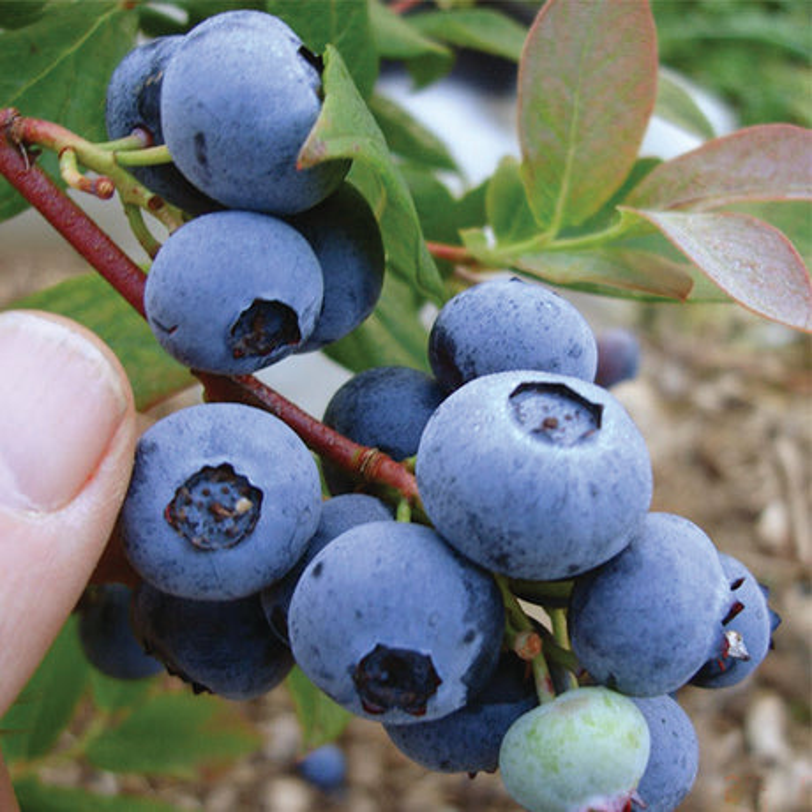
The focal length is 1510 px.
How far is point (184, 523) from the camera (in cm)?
12.4
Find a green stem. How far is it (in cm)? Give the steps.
Location: (96, 165)
Edge pixels: (15, 117), (182, 219)
Size in the image = sqrt((182 - 15)^2 + (219 - 117)^2) = 196 px
Actual size: about 1.8 cm
Distance = focal length * actual size / size in the image = 1510 * 1.8 / 196 = 13.9 cm
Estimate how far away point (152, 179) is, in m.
0.137
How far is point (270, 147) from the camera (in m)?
0.125
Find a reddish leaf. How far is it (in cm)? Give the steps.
Location: (611, 270)
Edge pixels: (512, 262), (692, 281)
Size in the image = sqrt((692 - 512)^2 + (281 - 262)^2) = 181 px
Actual size: about 1.9 cm
Distance = focal length * actual size / size in the image = 1510 * 1.9 / 181 = 15.9 cm
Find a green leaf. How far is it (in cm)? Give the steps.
Location: (371, 173)
Edge pixels: (327, 46), (435, 299)
Size in the image = sqrt((435 - 327)^2 + (299 - 46)^2) = 275 px
Actual size: about 2.3 cm
Distance = focal length * actual size / size in the image = 1510 * 2.3 / 275 = 12.6 cm
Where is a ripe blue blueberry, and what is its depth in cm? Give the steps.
Location: (533, 473)
Edge pixels: (419, 449), (650, 498)
Size in the image = sqrt((650 - 419)^2 + (498 - 449)^2) = 236 px
Actual size: about 1.8 cm
Distance = focal length * actual size / size in the image = 1510 * 1.8 / 236 = 11.5 cm
